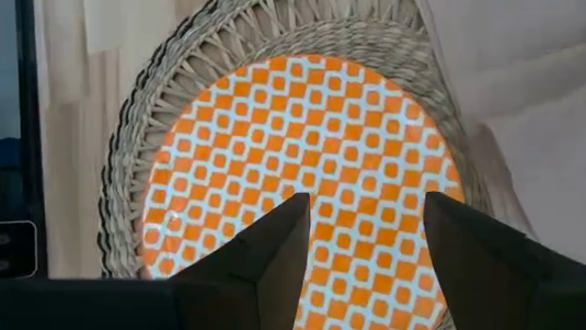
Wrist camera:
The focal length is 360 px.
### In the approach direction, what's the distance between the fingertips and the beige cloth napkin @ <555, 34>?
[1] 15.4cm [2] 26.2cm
[1] 15.4cm

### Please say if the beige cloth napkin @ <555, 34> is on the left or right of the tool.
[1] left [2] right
[2] right

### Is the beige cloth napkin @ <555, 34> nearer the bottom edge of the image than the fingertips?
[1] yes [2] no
[2] no

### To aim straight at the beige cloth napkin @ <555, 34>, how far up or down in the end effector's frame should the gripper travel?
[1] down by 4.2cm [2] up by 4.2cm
[2] up by 4.2cm

